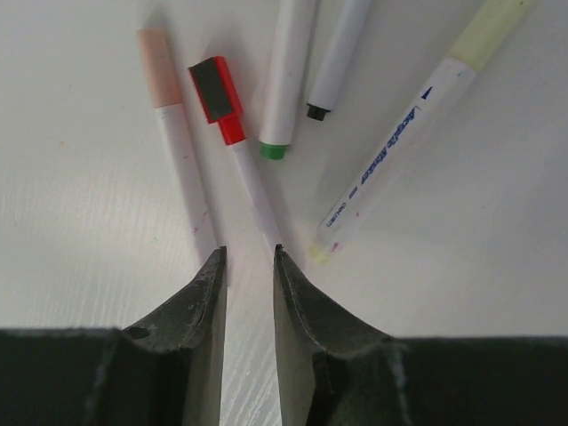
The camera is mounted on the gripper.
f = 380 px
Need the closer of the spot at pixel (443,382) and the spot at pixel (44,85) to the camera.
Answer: spot at pixel (443,382)
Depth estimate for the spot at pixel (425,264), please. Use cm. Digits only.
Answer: 17.0
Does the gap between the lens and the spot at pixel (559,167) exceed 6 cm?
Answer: yes
